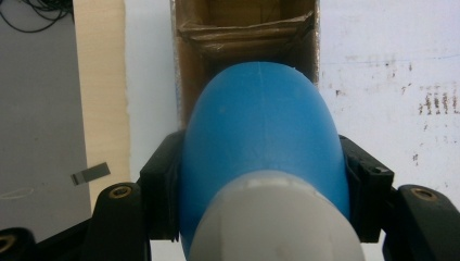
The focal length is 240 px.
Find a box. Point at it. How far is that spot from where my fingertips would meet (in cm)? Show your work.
Where the fingertips would meet: at (250, 146), depth ≈ 11.4 cm
Box: at (232, 32), depth ≈ 19.6 cm
Ahead = object depth - fingertip depth = 19.6 - 11.4 = 8.2 cm
Right of the fingertips ≈ -0.8 cm
Down from the fingertips ≈ -9.0 cm
Straight-line distance = √(ahead² + right² + down²) = √(8.2² + (-0.8)² + (-9.0)²) = 12.2 cm
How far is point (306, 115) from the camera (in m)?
0.081
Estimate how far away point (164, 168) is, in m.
0.074
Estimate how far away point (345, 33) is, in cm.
32.2
